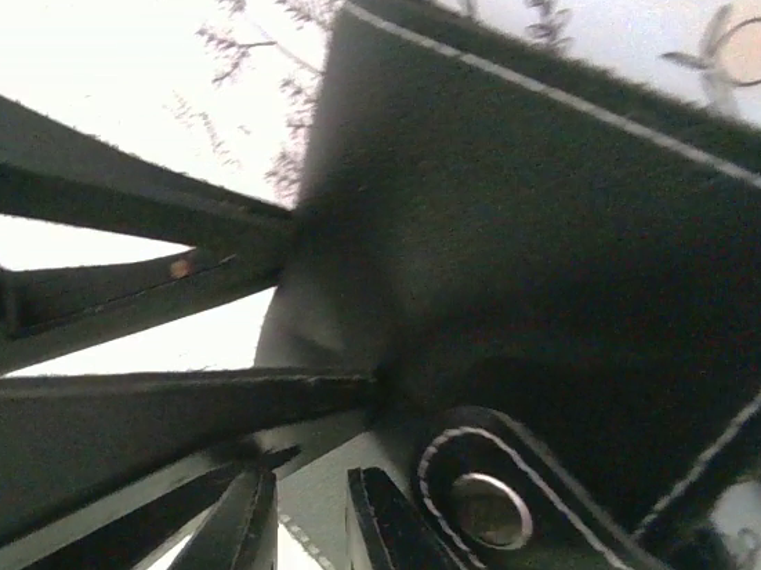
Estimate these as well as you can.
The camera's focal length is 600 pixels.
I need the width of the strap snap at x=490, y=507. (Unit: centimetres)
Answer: 1.1 cm
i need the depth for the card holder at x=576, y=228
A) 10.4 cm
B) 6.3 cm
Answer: B
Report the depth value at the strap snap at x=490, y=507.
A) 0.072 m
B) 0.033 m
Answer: A
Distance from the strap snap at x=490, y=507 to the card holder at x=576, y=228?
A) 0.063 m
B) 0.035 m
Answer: B
